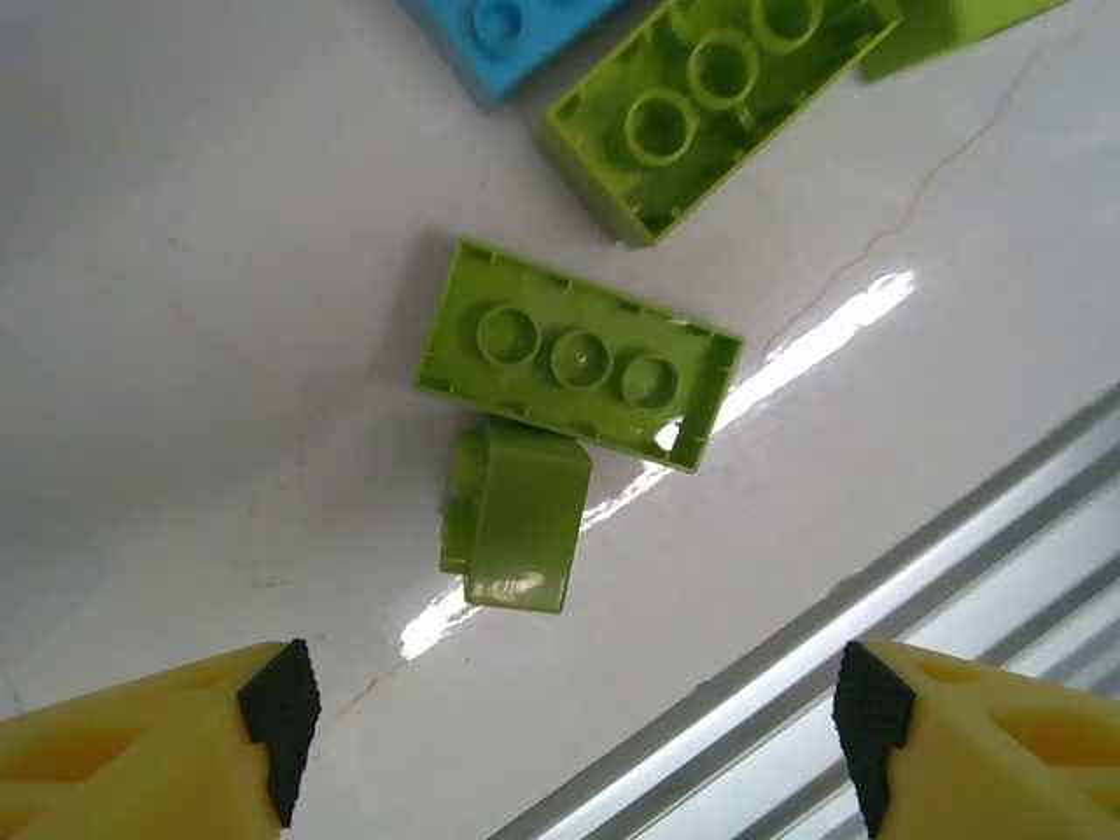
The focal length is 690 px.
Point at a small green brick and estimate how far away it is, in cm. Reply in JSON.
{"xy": [515, 508], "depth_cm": 12.7}
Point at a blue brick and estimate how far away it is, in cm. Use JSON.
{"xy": [496, 42], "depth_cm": 11.9}
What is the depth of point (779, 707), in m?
0.184
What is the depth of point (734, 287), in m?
0.157
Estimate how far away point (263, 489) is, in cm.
14.9
